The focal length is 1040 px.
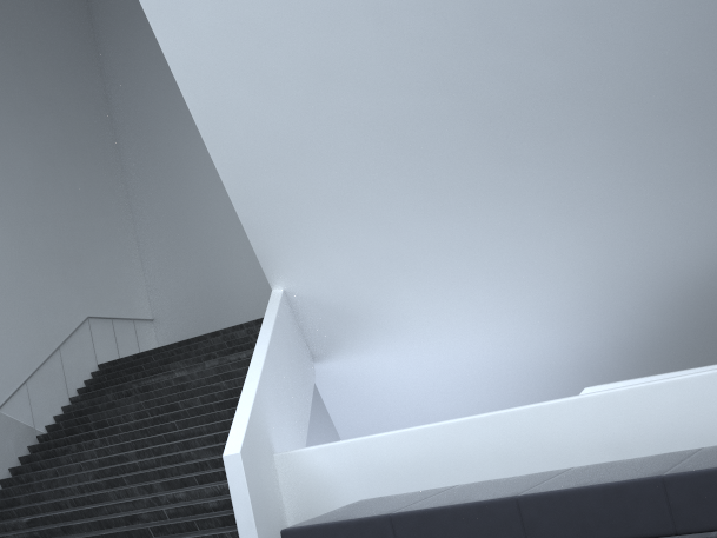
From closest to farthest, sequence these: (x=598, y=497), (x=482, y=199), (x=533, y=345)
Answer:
(x=598, y=497)
(x=482, y=199)
(x=533, y=345)

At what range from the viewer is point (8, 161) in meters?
21.5

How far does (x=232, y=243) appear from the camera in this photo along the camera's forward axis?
25.1 metres

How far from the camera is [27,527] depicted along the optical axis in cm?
1606

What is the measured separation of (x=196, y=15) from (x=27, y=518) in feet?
27.0

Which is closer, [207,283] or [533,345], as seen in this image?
[533,345]

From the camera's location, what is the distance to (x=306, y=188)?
15583mm

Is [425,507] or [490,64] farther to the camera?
[490,64]

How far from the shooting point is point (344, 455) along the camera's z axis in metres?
13.5

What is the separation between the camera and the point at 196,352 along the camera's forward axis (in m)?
20.7

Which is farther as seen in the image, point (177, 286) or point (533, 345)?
point (177, 286)

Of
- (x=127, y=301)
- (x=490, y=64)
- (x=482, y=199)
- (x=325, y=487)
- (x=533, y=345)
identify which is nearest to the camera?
(x=490, y=64)

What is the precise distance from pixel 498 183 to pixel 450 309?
10.9 ft

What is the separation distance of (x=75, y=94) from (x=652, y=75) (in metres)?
17.0

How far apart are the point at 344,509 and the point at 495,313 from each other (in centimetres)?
722

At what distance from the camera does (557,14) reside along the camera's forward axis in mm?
11695

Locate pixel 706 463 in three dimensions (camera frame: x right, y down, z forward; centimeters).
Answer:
(256, 144, 789)

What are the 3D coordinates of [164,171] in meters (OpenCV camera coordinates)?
(-4.91, -2.47, 26.18)

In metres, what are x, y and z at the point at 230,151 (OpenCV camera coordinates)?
(-1.90, -1.74, 15.43)

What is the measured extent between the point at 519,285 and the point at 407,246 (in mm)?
1763

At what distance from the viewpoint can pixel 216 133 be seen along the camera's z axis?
598 inches

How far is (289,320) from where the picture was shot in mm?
17907

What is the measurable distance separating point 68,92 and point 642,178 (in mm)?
16061
